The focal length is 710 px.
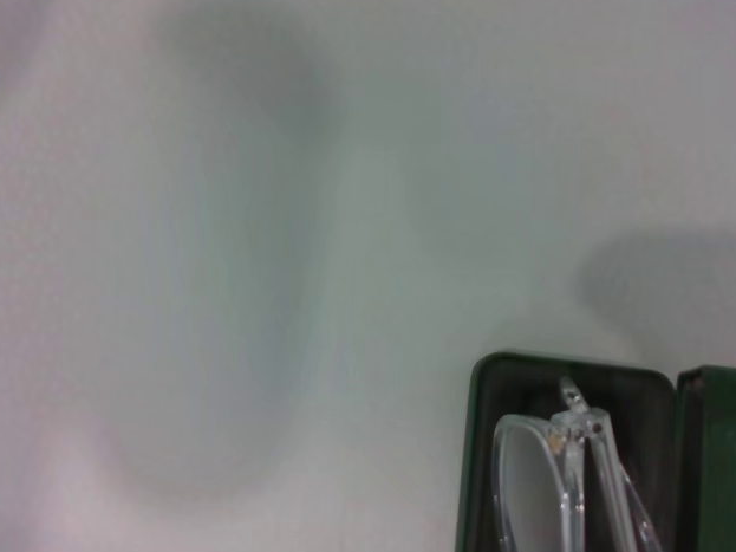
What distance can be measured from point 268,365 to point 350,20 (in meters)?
0.130

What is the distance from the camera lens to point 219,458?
0.247 metres

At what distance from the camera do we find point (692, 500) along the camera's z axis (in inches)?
6.94

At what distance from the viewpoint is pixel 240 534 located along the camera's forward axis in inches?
9.59

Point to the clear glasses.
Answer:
(533, 484)

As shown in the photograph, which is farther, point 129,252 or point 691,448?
point 129,252

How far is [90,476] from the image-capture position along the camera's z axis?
245 millimetres

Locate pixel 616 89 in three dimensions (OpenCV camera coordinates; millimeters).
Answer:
(90, -68, 263)

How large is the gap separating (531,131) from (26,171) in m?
0.182

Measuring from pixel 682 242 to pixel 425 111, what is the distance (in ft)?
0.338

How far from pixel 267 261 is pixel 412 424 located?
0.252 feet

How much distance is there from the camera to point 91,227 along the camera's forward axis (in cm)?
25.6

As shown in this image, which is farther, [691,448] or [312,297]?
[312,297]

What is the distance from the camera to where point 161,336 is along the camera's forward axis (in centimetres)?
25.2

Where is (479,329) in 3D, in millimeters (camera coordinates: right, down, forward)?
(39, 19, 252)

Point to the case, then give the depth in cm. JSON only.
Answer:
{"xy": [474, 466], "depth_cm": 23.6}

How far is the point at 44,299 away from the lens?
9.96 inches

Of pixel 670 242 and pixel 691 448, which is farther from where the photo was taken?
pixel 670 242

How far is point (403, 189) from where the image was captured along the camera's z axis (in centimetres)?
25.9
